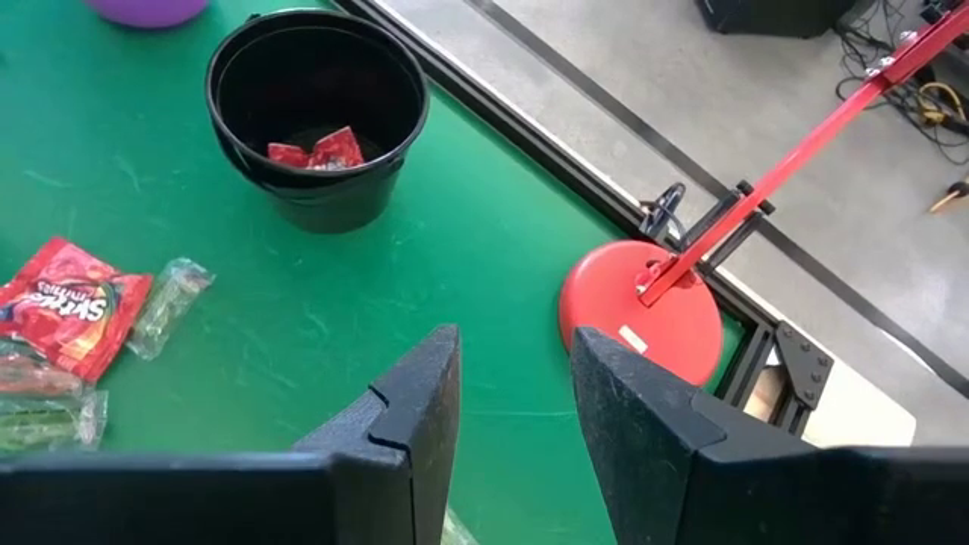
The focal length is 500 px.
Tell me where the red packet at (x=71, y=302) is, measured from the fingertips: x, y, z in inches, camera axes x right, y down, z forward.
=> (-11.5, 0.2, 9.0)
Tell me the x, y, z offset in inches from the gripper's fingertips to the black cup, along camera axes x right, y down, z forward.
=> (-5.8, -7.0, 11.6)
